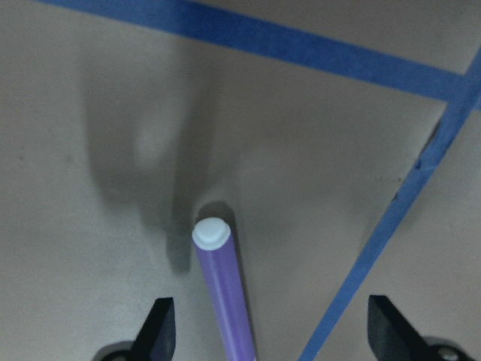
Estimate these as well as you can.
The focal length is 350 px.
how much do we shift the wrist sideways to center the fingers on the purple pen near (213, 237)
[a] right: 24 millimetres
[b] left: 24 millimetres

b

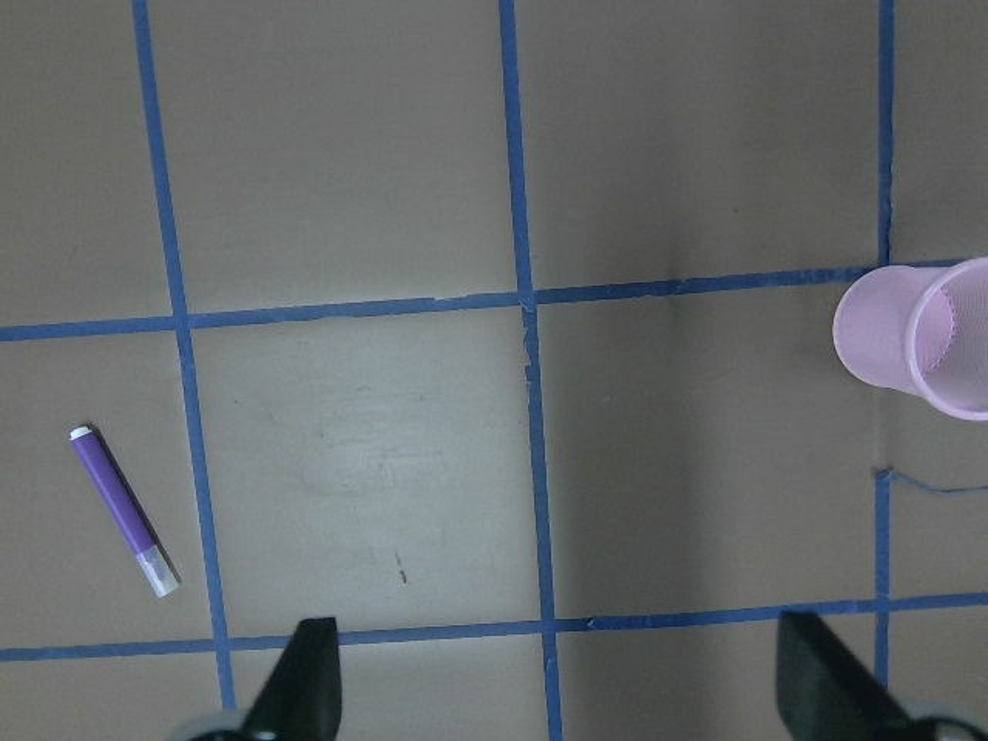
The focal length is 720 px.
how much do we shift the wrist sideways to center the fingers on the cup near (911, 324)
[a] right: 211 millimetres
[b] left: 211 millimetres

a

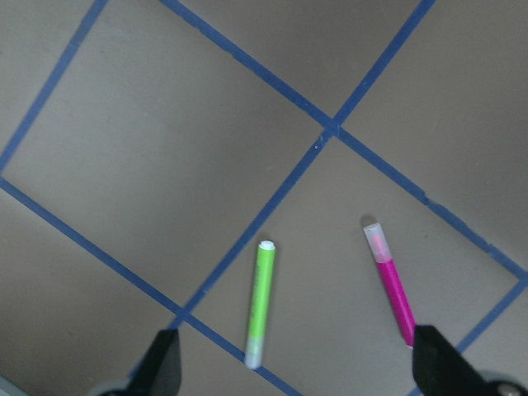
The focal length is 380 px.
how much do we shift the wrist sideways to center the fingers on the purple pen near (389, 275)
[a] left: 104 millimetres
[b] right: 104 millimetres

b

